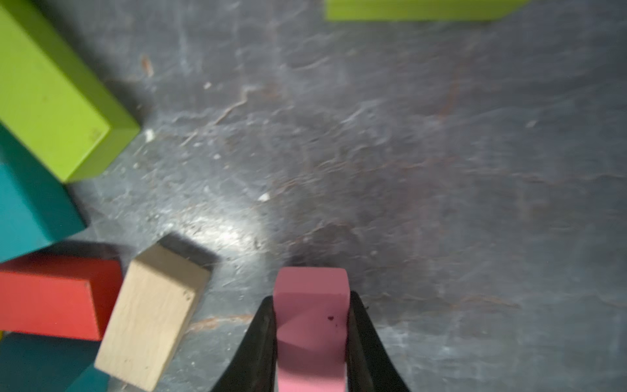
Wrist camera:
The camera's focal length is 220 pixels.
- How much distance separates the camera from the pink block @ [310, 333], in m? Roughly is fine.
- 0.08 m
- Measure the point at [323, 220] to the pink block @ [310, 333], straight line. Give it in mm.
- 40 mm
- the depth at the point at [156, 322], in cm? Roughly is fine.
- 9 cm
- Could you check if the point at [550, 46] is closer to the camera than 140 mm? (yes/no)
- yes
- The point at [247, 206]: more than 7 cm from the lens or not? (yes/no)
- yes
